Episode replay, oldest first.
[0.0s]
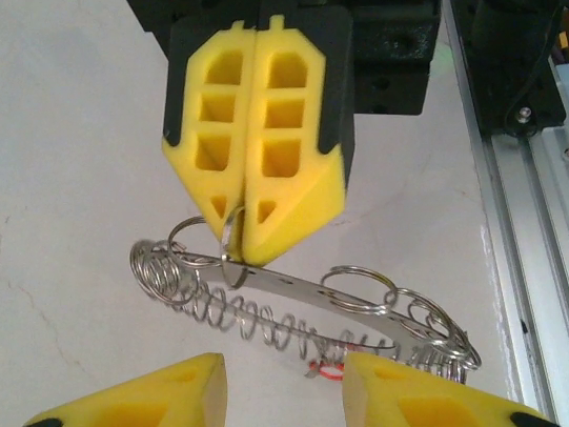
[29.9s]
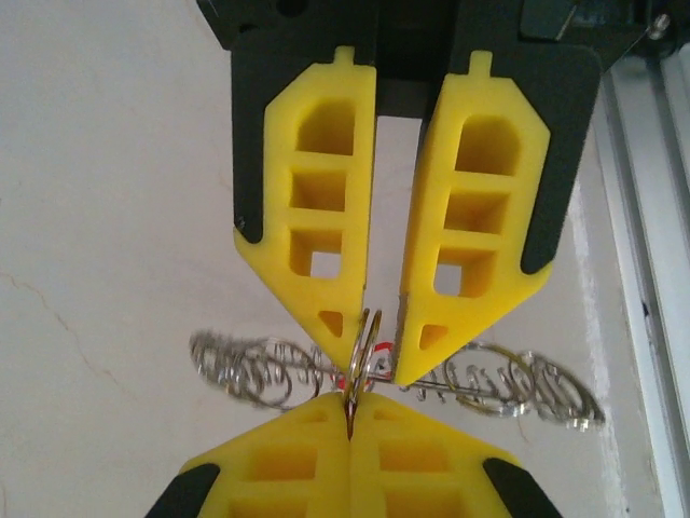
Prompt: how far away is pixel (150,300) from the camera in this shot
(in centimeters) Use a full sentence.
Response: The distance between the camera and pixel (150,300) comes out to 31.2 cm.

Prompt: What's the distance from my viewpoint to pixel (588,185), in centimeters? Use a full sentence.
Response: From the viewpoint of this photo, pixel (588,185) is 27.1 cm away.

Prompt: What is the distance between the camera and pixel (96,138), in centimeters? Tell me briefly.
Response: The camera is separated from pixel (96,138) by 35.8 cm.

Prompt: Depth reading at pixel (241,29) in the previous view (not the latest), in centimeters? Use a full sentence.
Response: The depth of pixel (241,29) in the previous view (not the latest) is 11.6 cm.

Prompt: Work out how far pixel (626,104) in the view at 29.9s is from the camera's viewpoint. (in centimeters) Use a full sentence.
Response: Pixel (626,104) in the view at 29.9s lies at roughly 27.8 cm from the camera.

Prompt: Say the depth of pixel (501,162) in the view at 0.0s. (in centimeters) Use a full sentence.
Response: The distance between the camera and pixel (501,162) in the view at 0.0s comes out to 36.2 cm.

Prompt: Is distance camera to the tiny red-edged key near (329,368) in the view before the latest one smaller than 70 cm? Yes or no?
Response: yes

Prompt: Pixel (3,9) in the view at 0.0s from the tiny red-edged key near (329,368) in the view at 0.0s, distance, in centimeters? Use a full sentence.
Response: The real-world distance between pixel (3,9) in the view at 0.0s and the tiny red-edged key near (329,368) in the view at 0.0s is approximately 70.8 cm.

